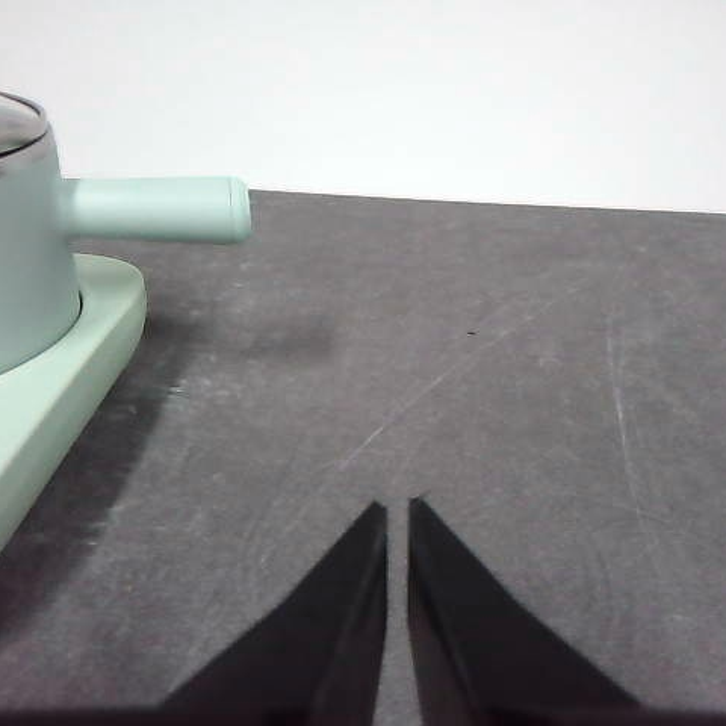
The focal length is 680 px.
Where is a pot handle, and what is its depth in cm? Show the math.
Position in the image: (189, 207)
Opposite edges: (62, 210), (248, 210)
Apparent size = 248 − 62 = 186 px
Actual size ≈ 8.0 cm
Distance = focal length × actual size ÷ apparent size = 680 × 8.0 ÷ 186 = 29.2 cm
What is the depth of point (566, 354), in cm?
44.6
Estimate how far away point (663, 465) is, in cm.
35.1
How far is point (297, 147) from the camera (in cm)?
69.6
